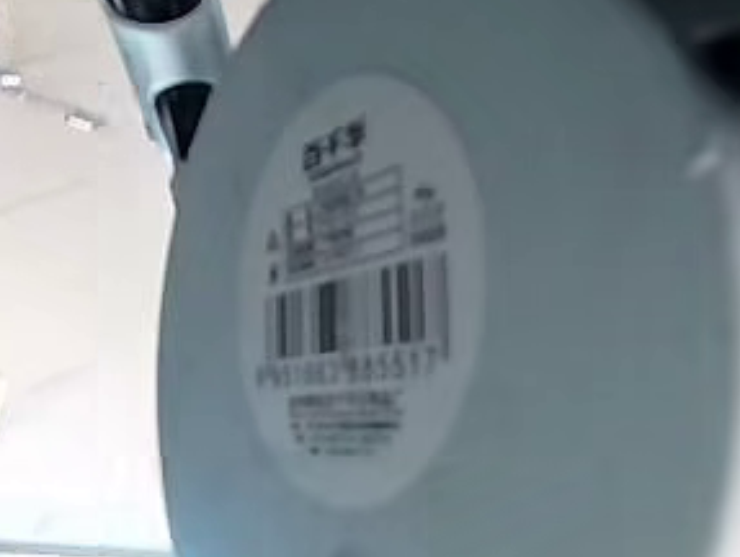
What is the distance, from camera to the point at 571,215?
6.0 cm

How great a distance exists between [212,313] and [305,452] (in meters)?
0.024

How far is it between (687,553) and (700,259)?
2.0 centimetres

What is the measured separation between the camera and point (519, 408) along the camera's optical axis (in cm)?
6.3

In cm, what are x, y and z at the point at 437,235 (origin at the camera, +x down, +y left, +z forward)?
(-0.4, -0.6, 7.1)

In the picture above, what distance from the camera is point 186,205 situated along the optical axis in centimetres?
10.4

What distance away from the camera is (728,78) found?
5.6cm

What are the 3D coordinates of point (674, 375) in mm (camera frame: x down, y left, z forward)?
(7, -21, 53)

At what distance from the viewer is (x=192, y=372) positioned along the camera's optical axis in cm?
10.3

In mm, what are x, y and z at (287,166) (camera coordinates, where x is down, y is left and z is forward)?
(-12, 9, 88)

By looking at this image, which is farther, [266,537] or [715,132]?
[266,537]

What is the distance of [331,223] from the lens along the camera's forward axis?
0.082 meters

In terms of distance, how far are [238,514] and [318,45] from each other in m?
0.054

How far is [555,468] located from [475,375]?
0.42 inches

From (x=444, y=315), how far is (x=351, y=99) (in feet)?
0.082

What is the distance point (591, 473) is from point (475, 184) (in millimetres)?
26

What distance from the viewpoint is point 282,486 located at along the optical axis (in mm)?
87

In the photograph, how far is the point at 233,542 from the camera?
0.308 feet

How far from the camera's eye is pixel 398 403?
0.074 metres

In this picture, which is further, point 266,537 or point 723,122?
point 266,537
